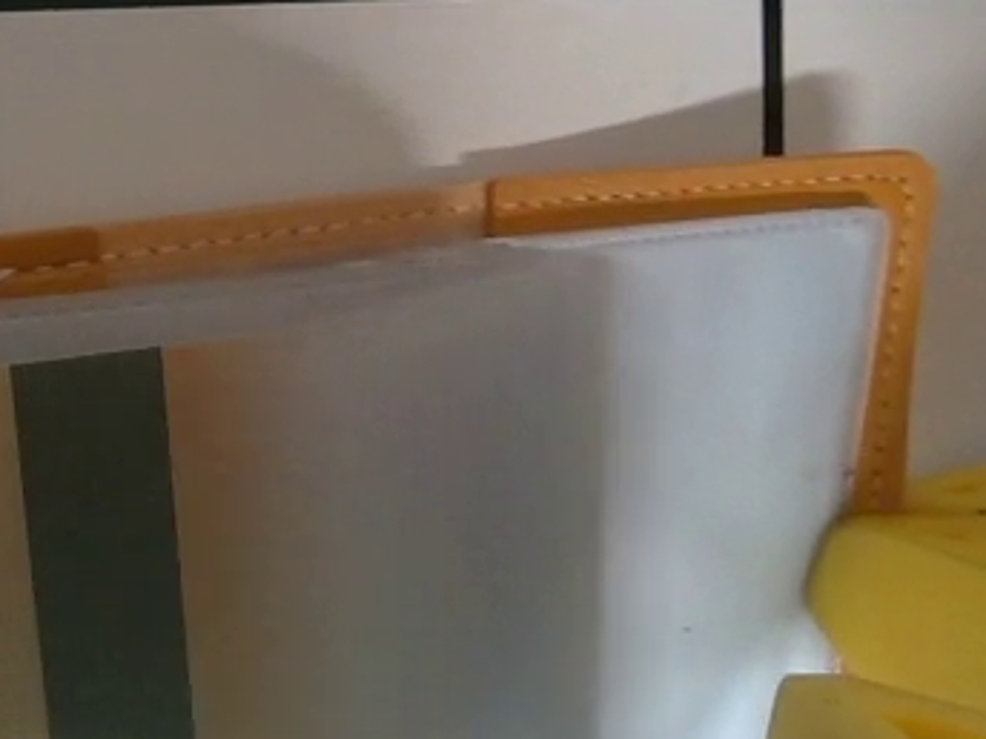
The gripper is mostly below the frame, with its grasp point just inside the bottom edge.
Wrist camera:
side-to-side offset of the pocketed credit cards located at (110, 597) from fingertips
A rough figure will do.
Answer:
Probably 2 cm to the left.
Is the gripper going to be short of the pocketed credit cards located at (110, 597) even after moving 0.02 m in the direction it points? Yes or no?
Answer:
no
